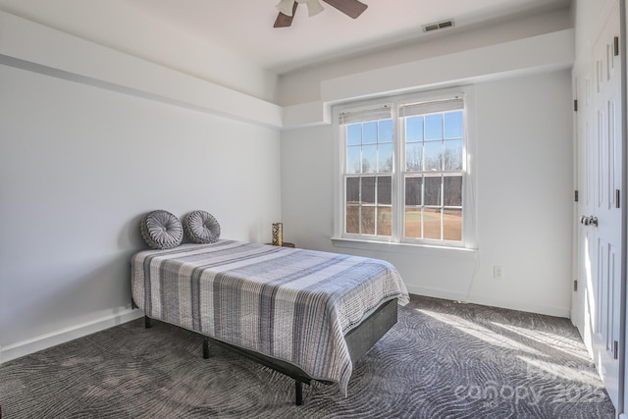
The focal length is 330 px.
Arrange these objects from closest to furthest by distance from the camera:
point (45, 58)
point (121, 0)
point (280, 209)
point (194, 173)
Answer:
point (45, 58) < point (121, 0) < point (194, 173) < point (280, 209)

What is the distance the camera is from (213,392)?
1.94 metres

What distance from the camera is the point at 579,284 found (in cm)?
273

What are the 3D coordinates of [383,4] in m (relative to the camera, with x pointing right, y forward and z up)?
(0.61, 2.89, 1.80)

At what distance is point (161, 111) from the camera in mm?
3260

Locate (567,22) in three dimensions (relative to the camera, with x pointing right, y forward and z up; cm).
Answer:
(227, 295, 167)

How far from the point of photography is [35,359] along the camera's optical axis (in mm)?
2332

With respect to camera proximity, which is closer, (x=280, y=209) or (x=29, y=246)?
(x=29, y=246)

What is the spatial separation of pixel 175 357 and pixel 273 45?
3265mm

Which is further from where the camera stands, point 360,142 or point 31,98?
point 360,142

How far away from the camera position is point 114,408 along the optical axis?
1799mm

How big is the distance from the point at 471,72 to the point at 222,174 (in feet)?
9.34

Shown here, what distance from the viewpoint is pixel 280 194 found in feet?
15.6

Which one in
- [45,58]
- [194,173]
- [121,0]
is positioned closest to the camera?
[45,58]

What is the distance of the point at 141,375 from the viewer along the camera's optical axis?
213 centimetres

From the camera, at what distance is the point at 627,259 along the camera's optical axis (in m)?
1.56

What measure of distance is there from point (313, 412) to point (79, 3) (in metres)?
3.41

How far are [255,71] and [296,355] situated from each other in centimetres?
362

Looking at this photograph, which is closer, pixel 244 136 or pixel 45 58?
pixel 45 58

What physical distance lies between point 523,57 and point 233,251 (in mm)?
3143

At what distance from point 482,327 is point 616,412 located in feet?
3.91

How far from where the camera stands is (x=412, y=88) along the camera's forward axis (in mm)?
3525

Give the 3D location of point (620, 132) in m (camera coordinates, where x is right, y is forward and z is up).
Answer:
(1.49, 1.60, 0.37)
